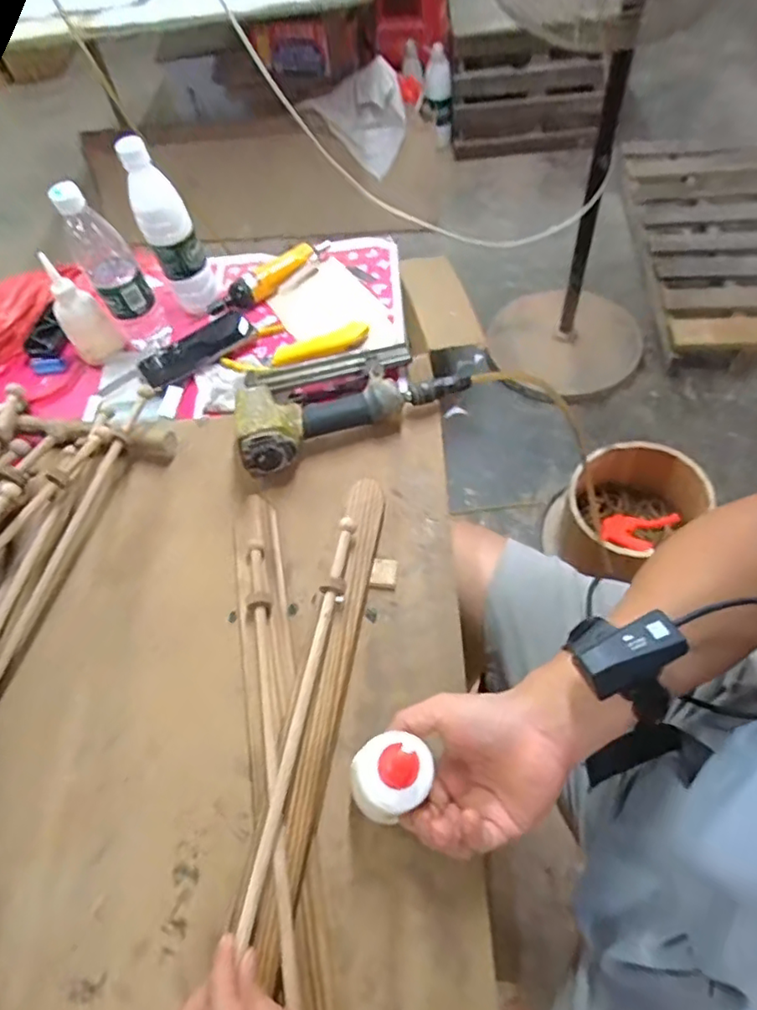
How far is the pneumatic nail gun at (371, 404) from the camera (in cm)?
70.6
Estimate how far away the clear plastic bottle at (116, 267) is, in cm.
75.2
